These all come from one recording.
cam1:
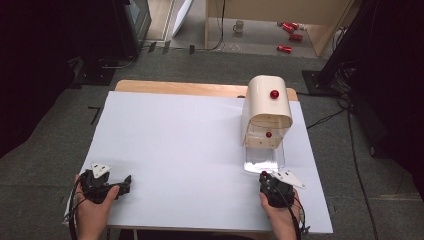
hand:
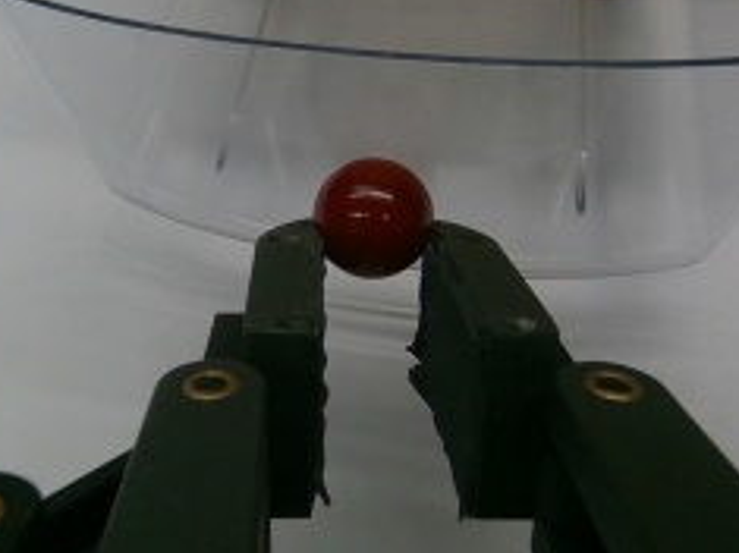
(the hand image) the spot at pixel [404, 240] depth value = 3.9 inches
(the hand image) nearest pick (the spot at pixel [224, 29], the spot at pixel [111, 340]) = The spot at pixel [111, 340]
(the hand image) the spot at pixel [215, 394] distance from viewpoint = 2.6 inches
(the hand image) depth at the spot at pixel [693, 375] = 5.5 inches
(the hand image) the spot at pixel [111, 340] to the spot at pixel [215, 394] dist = 3.5 inches
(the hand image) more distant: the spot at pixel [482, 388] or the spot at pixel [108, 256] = The spot at pixel [108, 256]
